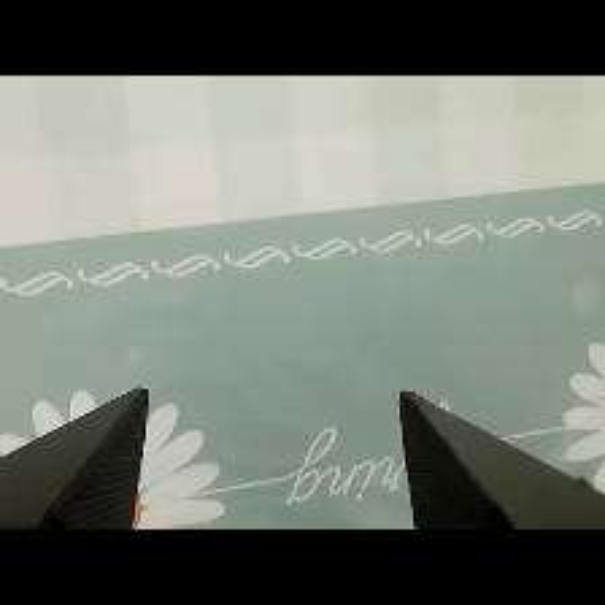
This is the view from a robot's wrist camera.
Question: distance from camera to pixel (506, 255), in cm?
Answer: It's about 34.2 cm away.

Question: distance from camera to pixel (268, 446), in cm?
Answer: It's about 33.0 cm away.

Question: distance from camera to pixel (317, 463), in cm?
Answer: It's about 33.6 cm away.

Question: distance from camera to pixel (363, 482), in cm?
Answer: It's about 34.3 cm away.

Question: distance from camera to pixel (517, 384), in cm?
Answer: It's about 35.2 cm away.

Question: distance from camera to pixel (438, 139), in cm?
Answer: It's about 32.6 cm away.

